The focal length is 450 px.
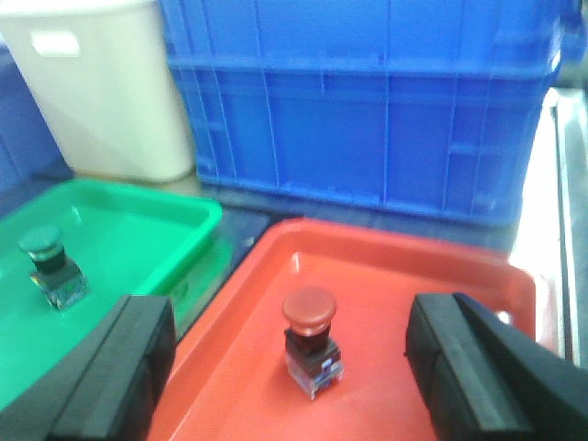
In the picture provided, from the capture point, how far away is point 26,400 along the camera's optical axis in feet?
0.244

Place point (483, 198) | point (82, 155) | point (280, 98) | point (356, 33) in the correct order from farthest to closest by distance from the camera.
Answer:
1. point (82, 155)
2. point (280, 98)
3. point (483, 198)
4. point (356, 33)

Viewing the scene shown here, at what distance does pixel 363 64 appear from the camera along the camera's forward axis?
17.63 inches

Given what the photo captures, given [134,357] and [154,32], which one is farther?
[154,32]

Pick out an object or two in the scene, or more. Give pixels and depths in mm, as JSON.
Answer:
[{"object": "red button", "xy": [310, 342], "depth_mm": 314}]

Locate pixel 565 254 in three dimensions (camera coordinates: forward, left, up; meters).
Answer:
(0.420, -0.249, -0.044)

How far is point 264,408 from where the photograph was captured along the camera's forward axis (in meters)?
0.335

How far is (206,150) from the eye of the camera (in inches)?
23.66

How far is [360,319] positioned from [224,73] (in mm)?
311

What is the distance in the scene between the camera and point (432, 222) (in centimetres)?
49.8

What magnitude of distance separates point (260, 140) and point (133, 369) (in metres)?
0.481

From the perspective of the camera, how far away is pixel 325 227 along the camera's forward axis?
462 millimetres

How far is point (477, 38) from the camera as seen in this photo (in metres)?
0.394

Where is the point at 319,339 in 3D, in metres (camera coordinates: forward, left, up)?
(0.314, -0.018, -0.092)

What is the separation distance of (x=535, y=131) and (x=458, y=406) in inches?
16.17

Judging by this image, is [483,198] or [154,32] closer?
[483,198]

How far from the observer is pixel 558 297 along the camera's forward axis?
15.11 inches

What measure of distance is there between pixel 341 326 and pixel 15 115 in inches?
22.27
